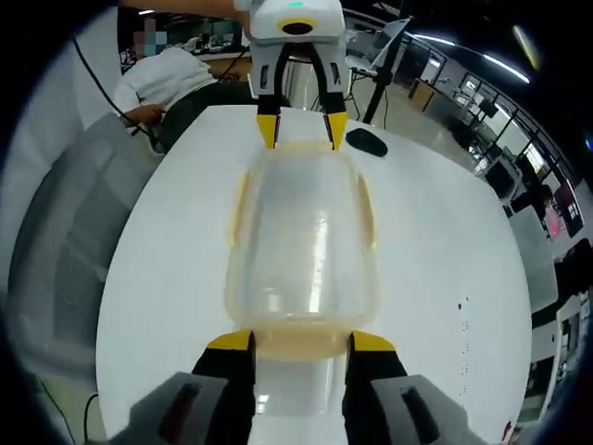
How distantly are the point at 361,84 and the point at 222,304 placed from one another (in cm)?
377.8

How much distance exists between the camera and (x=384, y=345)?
84 mm

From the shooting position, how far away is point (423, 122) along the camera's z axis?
8.582ft

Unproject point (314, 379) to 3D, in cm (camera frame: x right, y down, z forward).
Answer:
(2.0, 16.5, 18.1)

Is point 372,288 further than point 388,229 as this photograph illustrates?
No

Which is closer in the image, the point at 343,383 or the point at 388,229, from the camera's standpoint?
the point at 343,383

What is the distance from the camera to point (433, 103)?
8.797ft

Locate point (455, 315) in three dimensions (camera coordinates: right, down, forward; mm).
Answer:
(279, 140, 238)

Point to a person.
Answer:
(171, 80)

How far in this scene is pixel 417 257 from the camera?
0.28 metres

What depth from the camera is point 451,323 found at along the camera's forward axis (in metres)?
0.23

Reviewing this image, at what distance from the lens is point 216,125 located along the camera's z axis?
1.238 feet

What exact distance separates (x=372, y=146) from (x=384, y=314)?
35.2 cm

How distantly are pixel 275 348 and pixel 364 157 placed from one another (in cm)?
40.3

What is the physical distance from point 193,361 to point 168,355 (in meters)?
0.04

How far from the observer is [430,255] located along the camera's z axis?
11.33 inches

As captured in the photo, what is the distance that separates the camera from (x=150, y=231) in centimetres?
23.4

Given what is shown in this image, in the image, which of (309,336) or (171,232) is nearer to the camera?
(309,336)
